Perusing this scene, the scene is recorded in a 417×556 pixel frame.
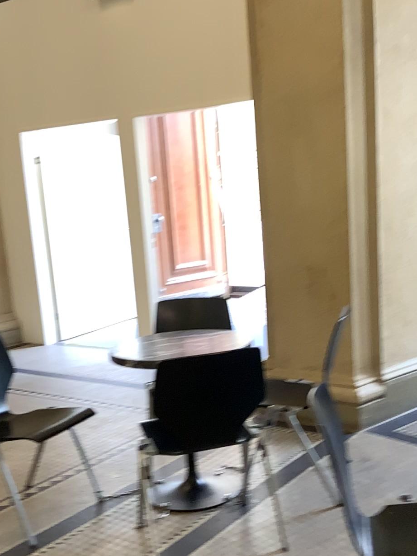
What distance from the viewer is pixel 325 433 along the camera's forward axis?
5.90 feet

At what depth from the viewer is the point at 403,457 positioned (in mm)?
3549

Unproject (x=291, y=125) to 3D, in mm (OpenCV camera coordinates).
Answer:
(465, -851, 4103)

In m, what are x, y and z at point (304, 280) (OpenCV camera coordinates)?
(0.56, 0.02, 4.18)

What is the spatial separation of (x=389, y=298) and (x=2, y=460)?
7.70ft

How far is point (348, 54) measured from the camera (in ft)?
12.7

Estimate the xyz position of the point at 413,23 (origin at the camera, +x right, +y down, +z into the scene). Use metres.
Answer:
(1.16, -1.43, 4.14)

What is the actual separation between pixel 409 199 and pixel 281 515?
6.91 ft

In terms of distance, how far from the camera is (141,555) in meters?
2.76

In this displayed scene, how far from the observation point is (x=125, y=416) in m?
4.50

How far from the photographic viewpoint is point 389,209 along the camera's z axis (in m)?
4.12

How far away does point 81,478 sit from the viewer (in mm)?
3585

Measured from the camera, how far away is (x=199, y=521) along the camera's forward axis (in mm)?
3000

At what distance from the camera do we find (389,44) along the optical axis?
4027 mm
